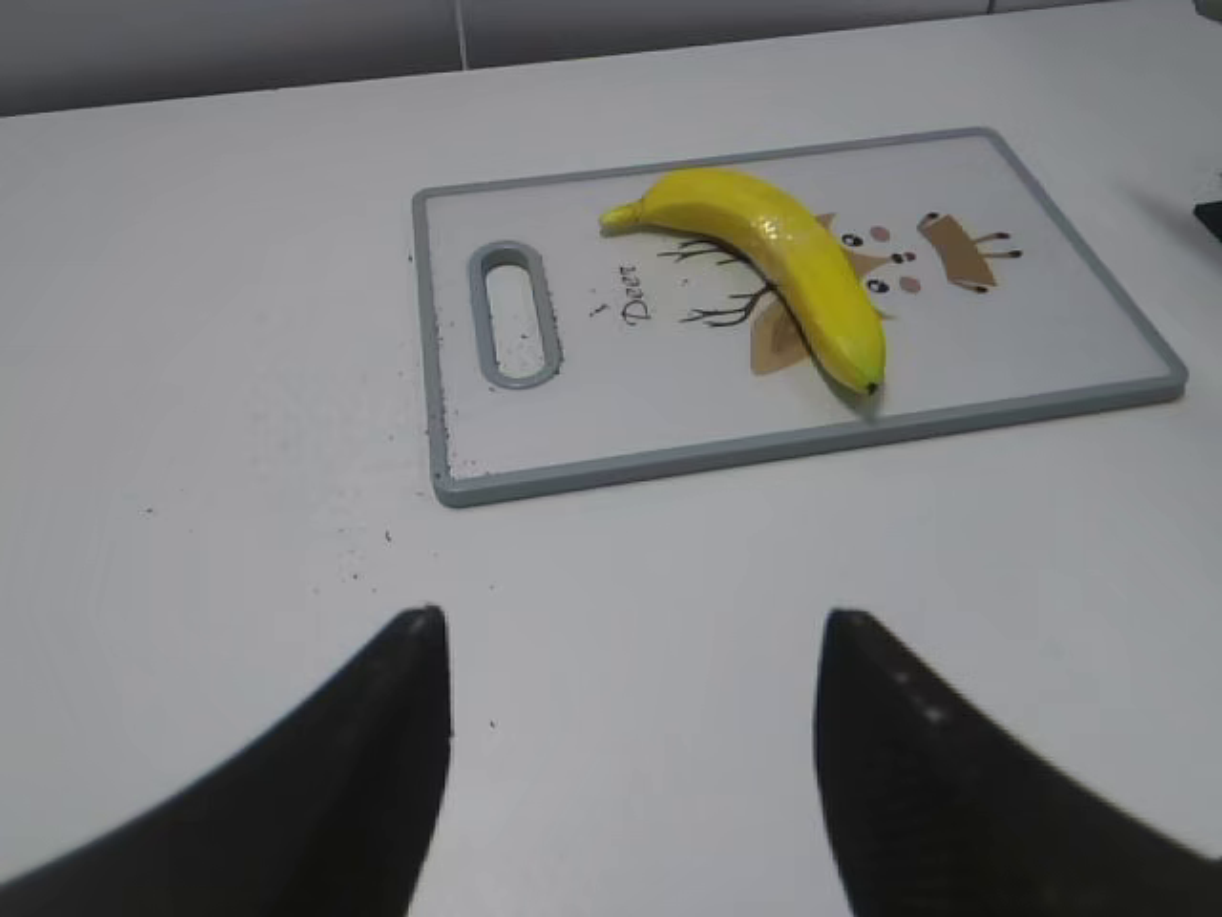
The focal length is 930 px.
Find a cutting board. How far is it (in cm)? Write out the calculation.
Pixel: (642, 358)
Edge pixels: (424, 350), (1094, 257)
Apparent size = √((1094 - 424)² + (350 - 257)²) = 676 px
Actual size ≈ 35.3 cm
Distance = focal length × actual size / apparent size = 930 × 35.3 / 676 = 48.6 cm
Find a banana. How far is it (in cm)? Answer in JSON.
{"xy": [736, 209], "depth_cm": 49.0}
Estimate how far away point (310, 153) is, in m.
0.594
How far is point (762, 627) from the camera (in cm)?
37.3
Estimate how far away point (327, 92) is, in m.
0.639
